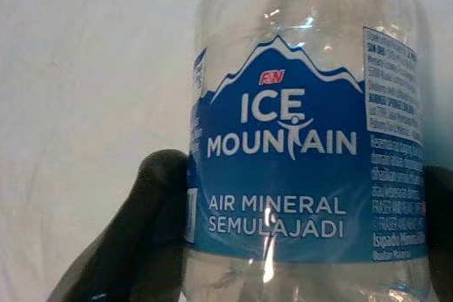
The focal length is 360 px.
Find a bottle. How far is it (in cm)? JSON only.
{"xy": [307, 263], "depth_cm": 6.8}
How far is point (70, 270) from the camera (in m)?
0.063
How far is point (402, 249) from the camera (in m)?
0.073
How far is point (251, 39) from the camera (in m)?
0.079
